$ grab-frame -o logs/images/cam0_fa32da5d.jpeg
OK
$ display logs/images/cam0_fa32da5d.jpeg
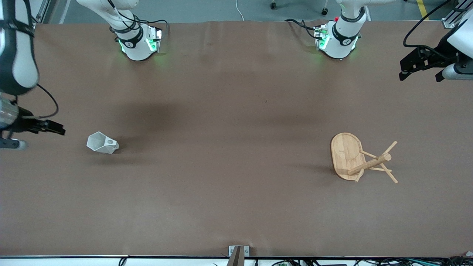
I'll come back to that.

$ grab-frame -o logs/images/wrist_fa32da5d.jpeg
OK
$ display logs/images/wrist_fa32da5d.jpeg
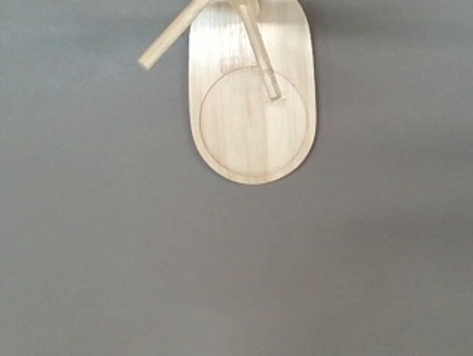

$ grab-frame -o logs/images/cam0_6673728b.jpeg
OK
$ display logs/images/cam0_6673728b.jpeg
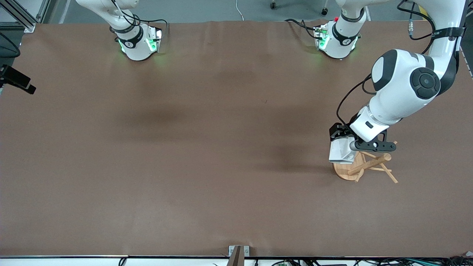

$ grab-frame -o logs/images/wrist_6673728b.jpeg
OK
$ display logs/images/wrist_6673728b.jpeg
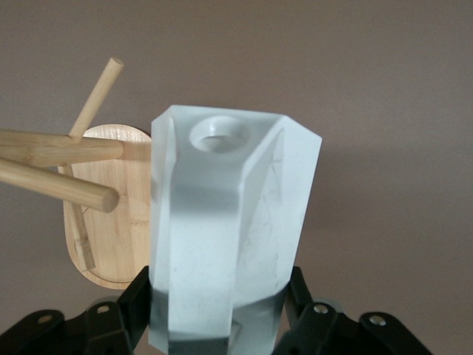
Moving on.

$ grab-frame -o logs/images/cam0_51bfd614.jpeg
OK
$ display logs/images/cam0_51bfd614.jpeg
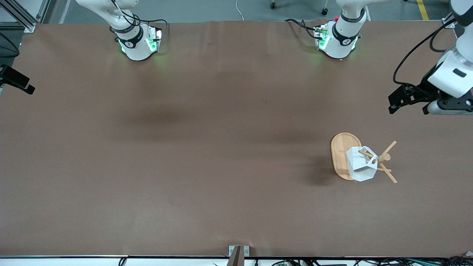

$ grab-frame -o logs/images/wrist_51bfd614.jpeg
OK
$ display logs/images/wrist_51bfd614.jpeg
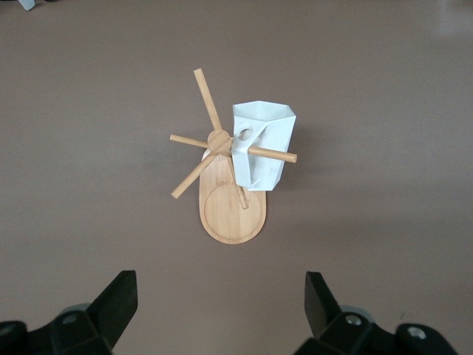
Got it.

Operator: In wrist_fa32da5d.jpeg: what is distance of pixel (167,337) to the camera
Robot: Around 68.7 centimetres.
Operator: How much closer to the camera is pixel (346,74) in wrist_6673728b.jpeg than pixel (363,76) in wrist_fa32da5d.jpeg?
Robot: 22.5 centimetres.
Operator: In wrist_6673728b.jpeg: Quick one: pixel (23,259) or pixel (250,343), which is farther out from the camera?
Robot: Pixel (23,259).
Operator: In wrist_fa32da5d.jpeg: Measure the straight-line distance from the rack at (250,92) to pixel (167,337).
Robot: Around 30.3 centimetres.
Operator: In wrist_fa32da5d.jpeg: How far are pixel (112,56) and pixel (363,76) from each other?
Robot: Around 27.4 centimetres.
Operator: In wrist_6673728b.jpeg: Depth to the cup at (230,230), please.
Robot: Around 9.0 centimetres.
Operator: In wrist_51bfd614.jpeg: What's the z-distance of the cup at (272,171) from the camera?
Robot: Around 34.2 centimetres.
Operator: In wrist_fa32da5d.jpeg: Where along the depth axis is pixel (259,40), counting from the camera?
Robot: Around 46.3 centimetres.
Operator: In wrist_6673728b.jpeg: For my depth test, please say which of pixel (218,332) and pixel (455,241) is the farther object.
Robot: Pixel (455,241).
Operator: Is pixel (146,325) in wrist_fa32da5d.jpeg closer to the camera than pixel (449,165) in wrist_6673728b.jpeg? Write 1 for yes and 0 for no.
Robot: 0
